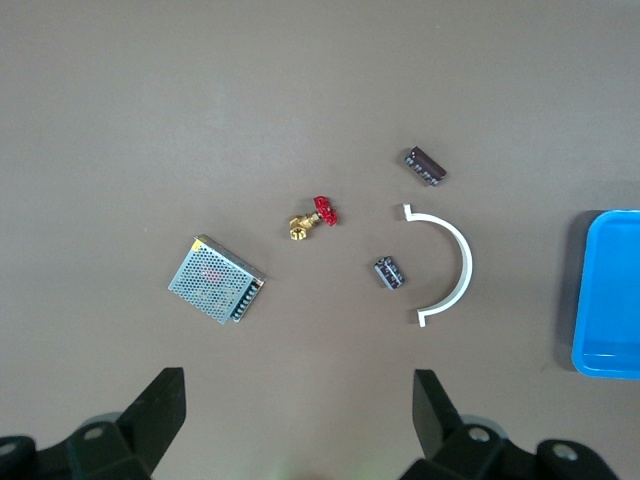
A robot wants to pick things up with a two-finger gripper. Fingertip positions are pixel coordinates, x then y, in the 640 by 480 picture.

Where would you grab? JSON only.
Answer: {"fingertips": [[412, 178], [434, 153]]}

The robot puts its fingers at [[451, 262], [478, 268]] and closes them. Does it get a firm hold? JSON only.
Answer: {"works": true}

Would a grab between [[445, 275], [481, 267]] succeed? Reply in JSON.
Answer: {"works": true}

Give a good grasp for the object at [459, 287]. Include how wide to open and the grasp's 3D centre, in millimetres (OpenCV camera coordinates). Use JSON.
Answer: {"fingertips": [[454, 258], [474, 255]], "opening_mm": 31, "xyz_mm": [225, 20, 614]}

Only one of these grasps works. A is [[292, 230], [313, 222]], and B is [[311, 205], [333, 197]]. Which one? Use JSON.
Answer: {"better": "B", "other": "misses"}

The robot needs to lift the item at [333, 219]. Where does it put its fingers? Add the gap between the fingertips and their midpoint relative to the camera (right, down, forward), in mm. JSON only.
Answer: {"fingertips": [[316, 215], [337, 203]], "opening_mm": 38, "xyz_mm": [6, -55, 613]}

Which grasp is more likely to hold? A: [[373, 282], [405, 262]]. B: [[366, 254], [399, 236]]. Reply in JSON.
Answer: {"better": "A", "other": "misses"}

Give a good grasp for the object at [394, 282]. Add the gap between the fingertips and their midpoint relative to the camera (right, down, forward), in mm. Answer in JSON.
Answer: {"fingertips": [[375, 279], [401, 262]], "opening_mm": 48, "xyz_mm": [105, 44, 626]}

